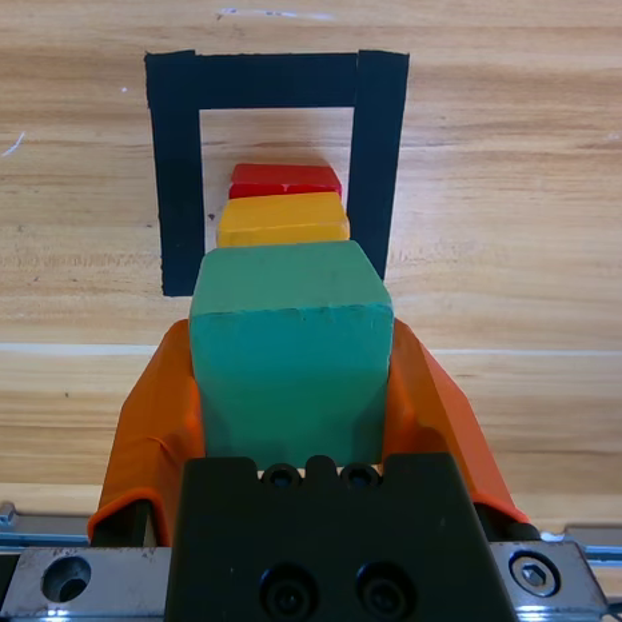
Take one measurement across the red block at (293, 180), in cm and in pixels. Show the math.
Physical span ≈ 4.1 cm
Endpoints: (231, 180), (339, 180)
Apparent span = 339 - 231 = 108 px
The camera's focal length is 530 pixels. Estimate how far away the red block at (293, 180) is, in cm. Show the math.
Distance = focal length * physical span / apparent span = 530 * 4.1 / 108 = 20.1 cm
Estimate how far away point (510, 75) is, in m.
0.203
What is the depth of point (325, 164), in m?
0.220
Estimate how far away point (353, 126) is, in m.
0.213
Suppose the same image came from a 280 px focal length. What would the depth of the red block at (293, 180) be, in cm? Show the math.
Distance = focal length * physical span / apparent span = 280 * 4.1 / 108 = 10.6 cm
